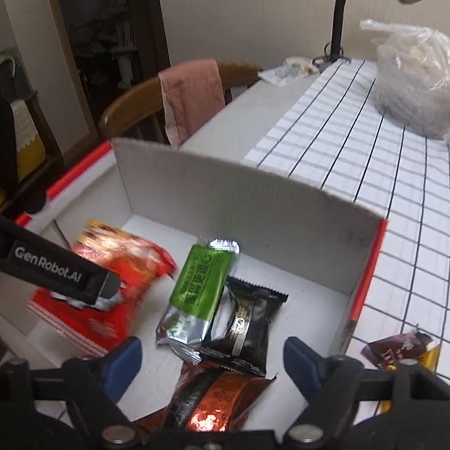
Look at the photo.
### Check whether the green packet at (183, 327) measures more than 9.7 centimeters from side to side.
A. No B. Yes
A. No

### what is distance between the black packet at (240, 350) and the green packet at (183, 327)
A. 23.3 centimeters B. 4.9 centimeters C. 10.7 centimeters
B. 4.9 centimeters

